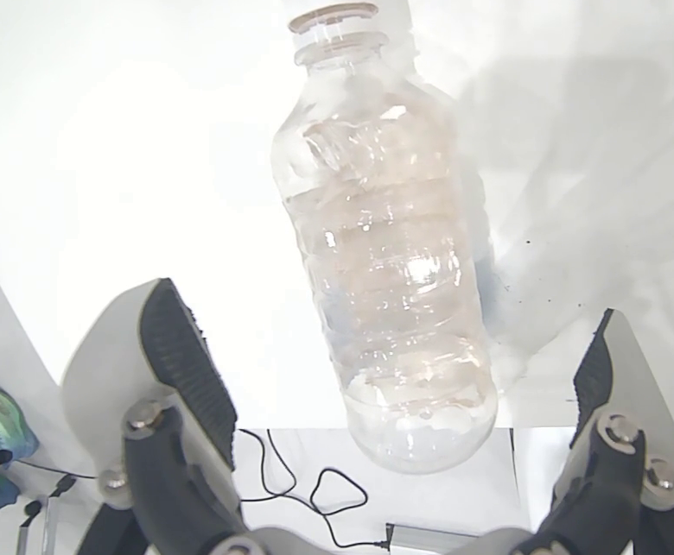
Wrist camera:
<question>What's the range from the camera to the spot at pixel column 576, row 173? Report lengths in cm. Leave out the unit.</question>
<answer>15.6</answer>
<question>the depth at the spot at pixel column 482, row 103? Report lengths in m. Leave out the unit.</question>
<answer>0.159</answer>
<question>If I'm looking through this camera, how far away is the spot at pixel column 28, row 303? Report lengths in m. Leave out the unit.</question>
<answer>0.284</answer>
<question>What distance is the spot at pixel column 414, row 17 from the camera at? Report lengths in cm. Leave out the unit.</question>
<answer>15.5</answer>
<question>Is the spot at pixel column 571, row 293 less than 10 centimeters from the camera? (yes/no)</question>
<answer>no</answer>
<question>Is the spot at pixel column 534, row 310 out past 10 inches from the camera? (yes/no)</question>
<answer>no</answer>
